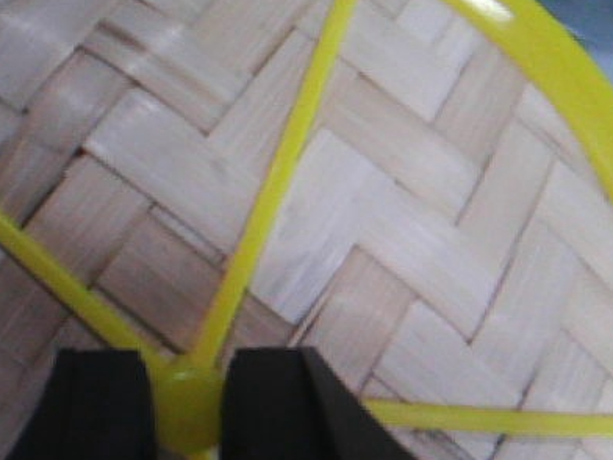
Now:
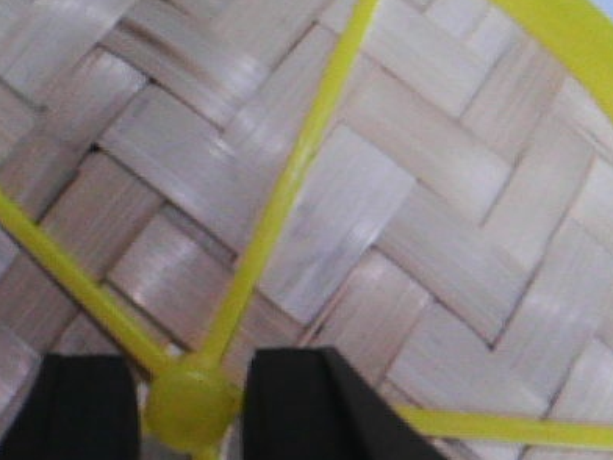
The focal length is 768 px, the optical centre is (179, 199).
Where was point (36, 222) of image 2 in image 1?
moved
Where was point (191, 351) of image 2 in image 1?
moved
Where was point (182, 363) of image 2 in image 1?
moved
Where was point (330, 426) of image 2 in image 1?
on the gripper
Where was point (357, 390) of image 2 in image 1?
on the gripper
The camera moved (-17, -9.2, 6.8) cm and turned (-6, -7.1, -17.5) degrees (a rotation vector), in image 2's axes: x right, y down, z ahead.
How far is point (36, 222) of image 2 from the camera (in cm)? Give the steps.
Match in image 1: it moved, so can't triangulate
Depth by eye ≈ 13.7 cm
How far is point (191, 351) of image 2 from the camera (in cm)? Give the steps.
Match in image 1: it moved, so can't triangulate
Depth by eye ≈ 13.0 cm
